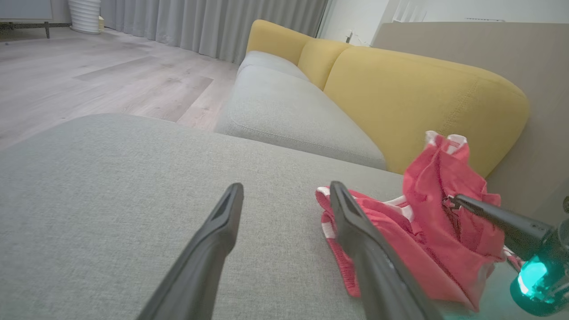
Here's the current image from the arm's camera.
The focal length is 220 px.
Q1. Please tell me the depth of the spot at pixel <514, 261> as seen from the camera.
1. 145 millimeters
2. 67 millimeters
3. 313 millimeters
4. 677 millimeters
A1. 3.

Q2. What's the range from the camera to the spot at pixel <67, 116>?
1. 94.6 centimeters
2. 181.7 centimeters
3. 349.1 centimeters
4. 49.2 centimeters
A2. 1.

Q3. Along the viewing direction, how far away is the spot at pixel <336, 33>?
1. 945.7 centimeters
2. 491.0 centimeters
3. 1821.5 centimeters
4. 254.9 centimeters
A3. 4.

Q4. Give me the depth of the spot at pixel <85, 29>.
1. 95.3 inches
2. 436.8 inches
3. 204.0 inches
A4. 1.

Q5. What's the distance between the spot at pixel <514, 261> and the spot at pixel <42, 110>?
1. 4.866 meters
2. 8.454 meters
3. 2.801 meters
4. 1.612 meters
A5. 4.

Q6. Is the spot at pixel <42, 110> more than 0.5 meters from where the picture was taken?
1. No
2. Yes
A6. 2.

